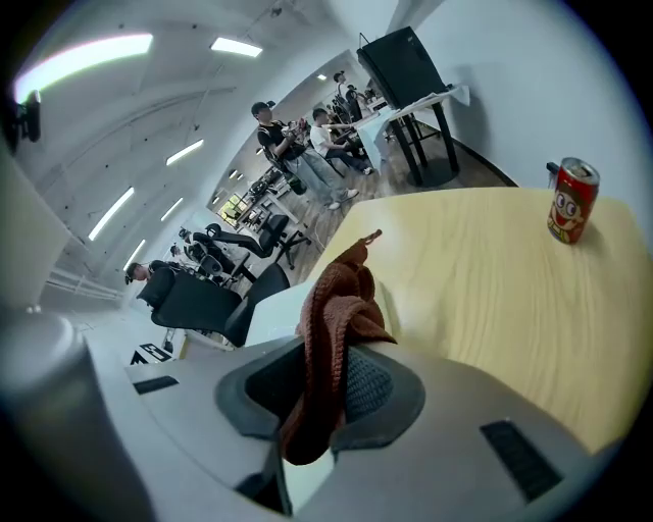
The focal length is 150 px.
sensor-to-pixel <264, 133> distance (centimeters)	144.2
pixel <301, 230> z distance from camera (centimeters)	238.8
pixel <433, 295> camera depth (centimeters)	16.3
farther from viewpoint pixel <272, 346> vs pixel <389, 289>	pixel <389, 289>
